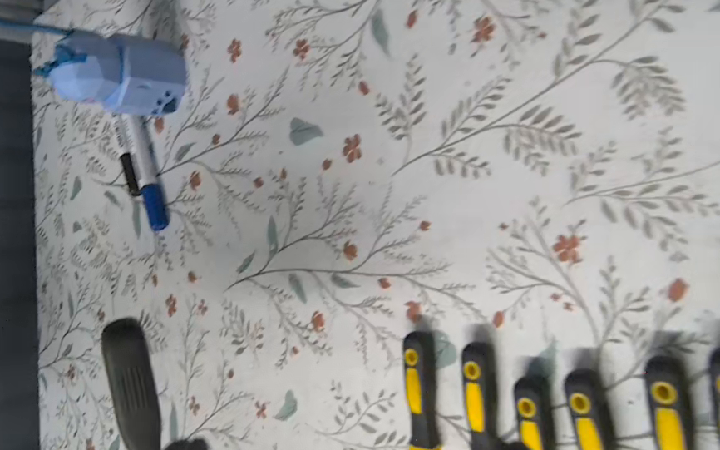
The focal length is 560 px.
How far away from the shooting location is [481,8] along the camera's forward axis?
296 mm

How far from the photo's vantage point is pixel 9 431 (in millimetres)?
665

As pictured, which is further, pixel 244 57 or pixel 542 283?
pixel 244 57

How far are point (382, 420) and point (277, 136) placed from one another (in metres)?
0.191

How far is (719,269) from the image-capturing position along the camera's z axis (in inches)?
9.34

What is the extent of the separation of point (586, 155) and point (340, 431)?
22.3cm

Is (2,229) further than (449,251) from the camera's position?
Yes

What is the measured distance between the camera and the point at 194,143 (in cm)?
46.9

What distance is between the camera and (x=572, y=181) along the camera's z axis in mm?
272

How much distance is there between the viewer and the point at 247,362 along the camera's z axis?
1.419ft

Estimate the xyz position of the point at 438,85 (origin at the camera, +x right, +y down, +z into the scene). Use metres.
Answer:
(0.045, -0.076, 0.317)

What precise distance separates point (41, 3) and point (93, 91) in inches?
16.03

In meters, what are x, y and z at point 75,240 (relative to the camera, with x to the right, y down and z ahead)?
(-0.312, 0.013, 0.611)

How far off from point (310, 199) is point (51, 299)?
0.426 metres

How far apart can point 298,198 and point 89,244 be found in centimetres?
31.6

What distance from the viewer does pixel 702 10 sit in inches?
9.11

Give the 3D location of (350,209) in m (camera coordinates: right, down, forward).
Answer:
(-0.007, -0.011, 0.363)

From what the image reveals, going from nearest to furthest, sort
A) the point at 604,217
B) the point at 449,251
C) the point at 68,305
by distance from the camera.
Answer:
1. the point at 604,217
2. the point at 449,251
3. the point at 68,305

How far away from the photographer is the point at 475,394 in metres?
0.297

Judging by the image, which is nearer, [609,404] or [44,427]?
[609,404]

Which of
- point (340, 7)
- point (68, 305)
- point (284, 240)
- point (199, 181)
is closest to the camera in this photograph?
point (340, 7)

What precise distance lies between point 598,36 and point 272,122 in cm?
23.2

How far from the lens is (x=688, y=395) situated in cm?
24.5
